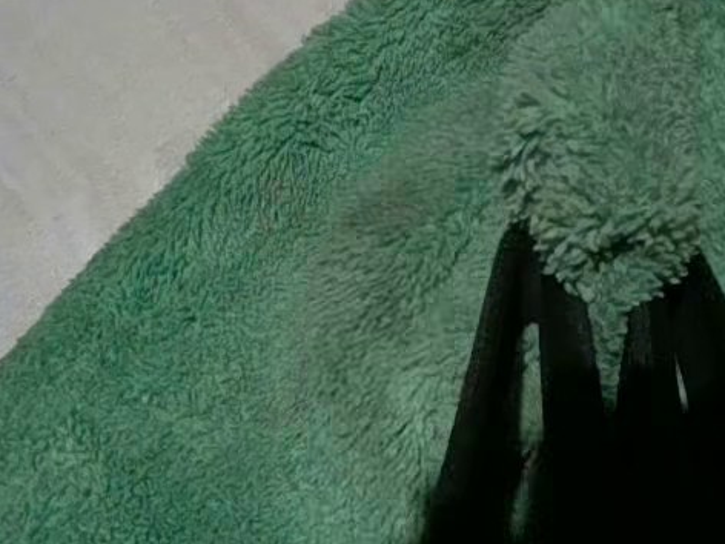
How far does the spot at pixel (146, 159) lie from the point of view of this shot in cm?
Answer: 19.2
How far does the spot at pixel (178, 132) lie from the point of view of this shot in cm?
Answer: 19.3
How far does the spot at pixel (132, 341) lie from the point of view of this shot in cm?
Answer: 14.5
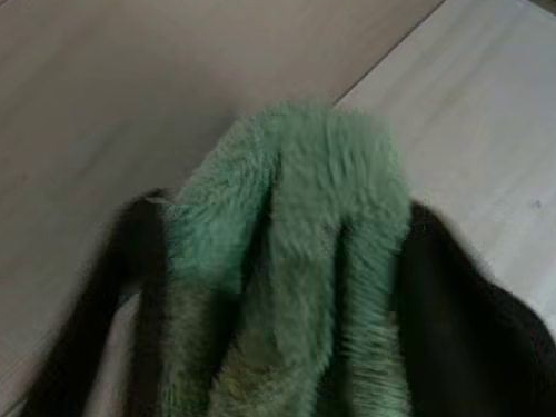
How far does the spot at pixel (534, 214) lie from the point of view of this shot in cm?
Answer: 27.3
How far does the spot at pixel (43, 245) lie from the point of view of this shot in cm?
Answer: 21.1
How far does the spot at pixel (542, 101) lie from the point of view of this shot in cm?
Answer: 29.2
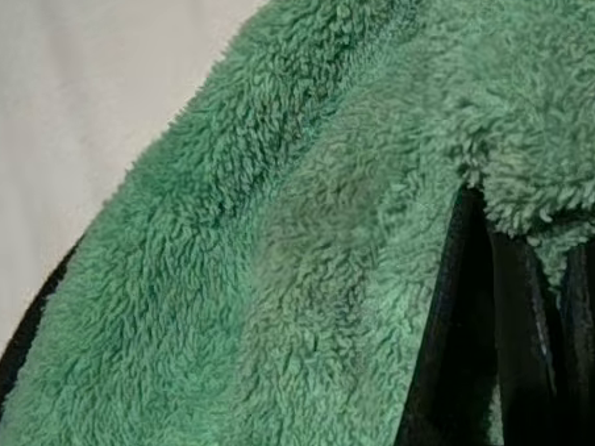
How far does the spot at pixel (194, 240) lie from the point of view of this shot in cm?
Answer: 14.1
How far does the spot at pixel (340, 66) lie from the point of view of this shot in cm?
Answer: 13.4
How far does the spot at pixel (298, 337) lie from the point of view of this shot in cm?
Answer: 12.6
